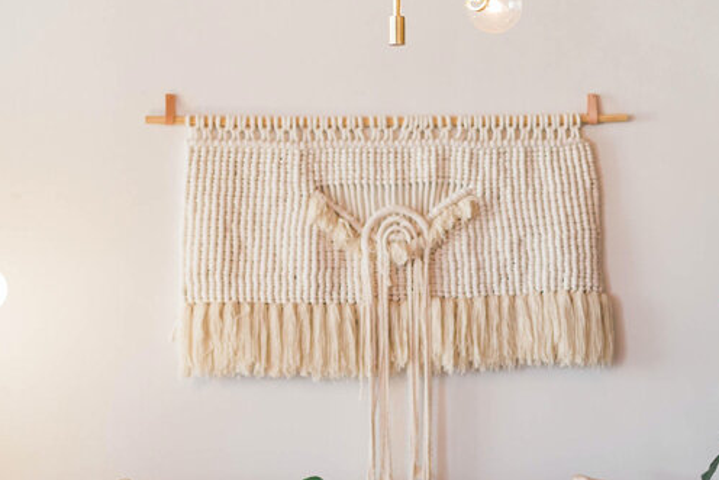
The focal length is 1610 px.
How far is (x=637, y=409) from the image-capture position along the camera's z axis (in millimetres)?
5487

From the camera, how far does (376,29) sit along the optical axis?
5.64 meters

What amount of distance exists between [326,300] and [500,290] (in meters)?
0.59

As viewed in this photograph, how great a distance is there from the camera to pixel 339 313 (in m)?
5.44

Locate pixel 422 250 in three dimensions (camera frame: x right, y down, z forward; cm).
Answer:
(21, 4, 549)

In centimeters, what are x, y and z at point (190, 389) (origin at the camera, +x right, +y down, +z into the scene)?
(-57, 50, 541)

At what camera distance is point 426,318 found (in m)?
5.46

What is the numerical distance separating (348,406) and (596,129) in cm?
129

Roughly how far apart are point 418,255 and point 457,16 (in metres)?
0.86

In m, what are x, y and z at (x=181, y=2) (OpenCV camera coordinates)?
(-0.61, -0.82, 5.61)

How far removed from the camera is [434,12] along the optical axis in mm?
5657

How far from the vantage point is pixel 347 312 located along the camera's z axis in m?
5.44

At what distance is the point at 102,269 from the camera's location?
5.45 m

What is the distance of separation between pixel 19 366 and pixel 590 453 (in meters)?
1.96

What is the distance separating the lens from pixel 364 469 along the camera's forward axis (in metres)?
5.40

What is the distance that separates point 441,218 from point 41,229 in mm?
1360

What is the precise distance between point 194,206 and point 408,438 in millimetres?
1069

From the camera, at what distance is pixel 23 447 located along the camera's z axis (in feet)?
17.6
